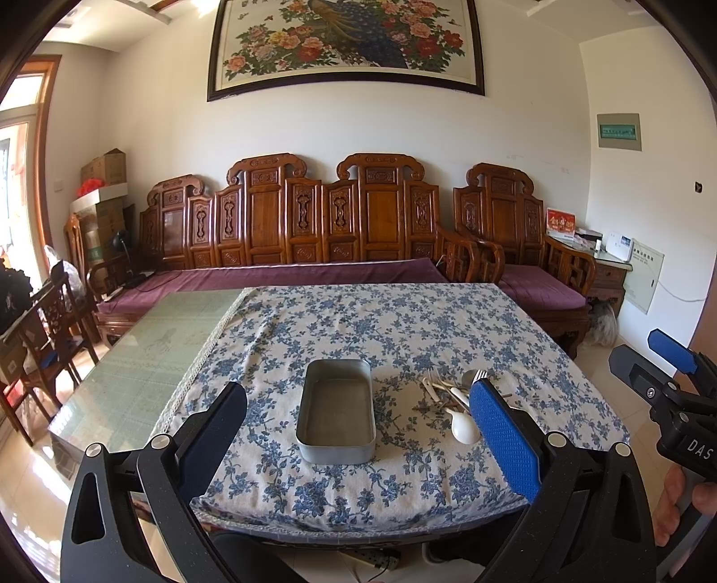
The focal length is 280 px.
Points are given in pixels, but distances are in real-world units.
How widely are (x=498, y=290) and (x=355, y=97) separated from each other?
1.377m

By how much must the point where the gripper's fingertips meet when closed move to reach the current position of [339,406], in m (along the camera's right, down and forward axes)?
(-0.035, 0.156, 0.365)

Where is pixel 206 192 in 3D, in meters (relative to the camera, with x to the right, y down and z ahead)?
(-1.011, -0.751, 1.531)

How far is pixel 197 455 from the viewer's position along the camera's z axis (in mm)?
70

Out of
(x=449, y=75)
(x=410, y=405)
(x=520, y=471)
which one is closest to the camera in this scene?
(x=520, y=471)

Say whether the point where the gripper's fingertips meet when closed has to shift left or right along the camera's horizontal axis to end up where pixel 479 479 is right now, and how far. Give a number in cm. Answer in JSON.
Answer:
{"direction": "right", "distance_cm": 19.1}

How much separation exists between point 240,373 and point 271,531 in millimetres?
356

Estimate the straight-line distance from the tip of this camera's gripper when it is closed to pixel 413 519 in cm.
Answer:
34.0

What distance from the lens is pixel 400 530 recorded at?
0.315 metres

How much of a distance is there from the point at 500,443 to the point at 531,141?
211.7 centimetres

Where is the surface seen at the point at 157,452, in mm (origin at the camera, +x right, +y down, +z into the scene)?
(-62, 46, 59)

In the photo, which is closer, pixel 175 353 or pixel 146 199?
pixel 175 353

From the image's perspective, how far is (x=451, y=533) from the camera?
32.3cm

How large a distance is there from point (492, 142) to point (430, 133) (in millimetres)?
434

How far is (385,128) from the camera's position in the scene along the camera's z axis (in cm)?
142.0

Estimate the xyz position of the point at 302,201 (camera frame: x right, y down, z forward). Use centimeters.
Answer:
(-33.0, -61.7, 153.9)

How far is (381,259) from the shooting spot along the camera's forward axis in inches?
64.12

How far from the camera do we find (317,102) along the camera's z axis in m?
1.336

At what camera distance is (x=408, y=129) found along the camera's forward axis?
55.96 inches

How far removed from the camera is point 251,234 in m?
1.580

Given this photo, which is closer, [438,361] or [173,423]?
[173,423]

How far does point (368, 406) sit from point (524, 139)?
196.5 centimetres

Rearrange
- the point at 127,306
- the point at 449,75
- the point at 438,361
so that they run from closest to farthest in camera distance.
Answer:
the point at 438,361, the point at 127,306, the point at 449,75

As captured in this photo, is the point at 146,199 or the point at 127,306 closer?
the point at 127,306

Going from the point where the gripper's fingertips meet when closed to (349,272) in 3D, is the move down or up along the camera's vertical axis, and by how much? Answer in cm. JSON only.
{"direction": "up", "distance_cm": 20.9}

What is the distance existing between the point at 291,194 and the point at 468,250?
3.460 feet

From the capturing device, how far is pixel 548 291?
1183 mm
